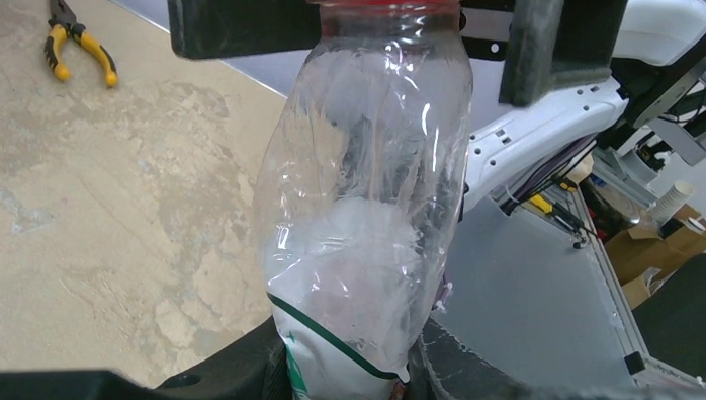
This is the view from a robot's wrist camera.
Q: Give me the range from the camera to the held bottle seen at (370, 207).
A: Approx. 9.2 centimetres.
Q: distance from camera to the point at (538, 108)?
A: Approx. 43.5 centimetres.
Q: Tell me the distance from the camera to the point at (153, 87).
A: Approx. 52.9 centimetres.
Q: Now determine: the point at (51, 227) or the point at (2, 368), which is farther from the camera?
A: The point at (51, 227).
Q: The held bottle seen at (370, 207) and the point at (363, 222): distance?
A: Approx. 0.4 centimetres.
